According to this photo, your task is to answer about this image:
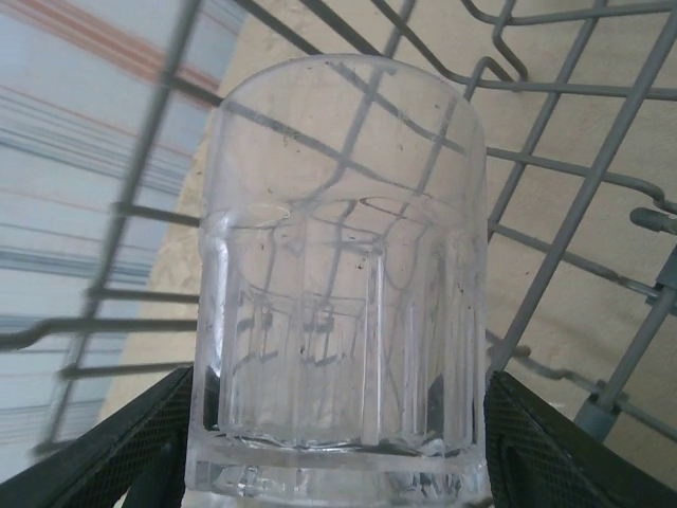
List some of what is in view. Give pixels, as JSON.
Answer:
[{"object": "clear ribbed glass tumbler", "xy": [339, 296]}]

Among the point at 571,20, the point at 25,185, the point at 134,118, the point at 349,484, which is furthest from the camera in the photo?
the point at 134,118

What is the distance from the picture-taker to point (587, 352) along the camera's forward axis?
179 millimetres

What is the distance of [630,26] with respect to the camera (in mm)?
189

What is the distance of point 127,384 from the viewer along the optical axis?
1.429ft

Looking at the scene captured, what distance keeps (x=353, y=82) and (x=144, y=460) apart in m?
0.09

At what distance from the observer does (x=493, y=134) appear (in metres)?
0.22

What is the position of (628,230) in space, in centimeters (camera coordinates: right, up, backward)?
(12.5, 0.9, -17.7)

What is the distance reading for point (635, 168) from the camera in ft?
0.59

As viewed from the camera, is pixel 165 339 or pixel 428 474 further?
pixel 165 339

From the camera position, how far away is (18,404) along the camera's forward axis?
46.6 cm

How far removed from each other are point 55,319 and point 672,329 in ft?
1.74

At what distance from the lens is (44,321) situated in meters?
0.45

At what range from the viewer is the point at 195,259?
38.6cm

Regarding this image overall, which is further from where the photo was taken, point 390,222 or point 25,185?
point 25,185

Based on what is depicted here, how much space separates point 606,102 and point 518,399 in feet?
0.57

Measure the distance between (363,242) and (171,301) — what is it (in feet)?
1.18

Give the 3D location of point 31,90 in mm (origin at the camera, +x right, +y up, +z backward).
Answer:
(-266, 141, -361)
